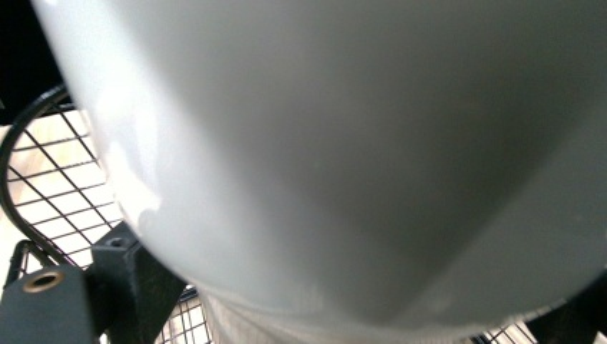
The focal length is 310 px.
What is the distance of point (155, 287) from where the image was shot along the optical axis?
0.07 metres

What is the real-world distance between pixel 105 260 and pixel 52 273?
1.1cm

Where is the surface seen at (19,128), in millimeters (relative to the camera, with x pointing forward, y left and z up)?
(104, 96, 15)

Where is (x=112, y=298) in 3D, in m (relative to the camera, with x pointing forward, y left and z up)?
(0.066, 0.041, -0.027)

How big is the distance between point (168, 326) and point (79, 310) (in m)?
0.17

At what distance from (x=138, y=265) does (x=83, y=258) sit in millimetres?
236

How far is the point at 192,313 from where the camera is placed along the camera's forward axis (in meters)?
0.21

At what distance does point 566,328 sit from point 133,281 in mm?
93

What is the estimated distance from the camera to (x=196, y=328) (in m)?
0.20

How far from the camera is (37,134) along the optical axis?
35.6cm

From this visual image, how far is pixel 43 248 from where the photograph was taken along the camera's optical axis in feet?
0.47

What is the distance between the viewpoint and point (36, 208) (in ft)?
0.91

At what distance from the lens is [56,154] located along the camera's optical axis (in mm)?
331

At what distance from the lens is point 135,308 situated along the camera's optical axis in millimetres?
67

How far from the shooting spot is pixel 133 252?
0.214 feet

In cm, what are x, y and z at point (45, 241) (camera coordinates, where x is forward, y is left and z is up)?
(14.2, 11.9, -3.2)
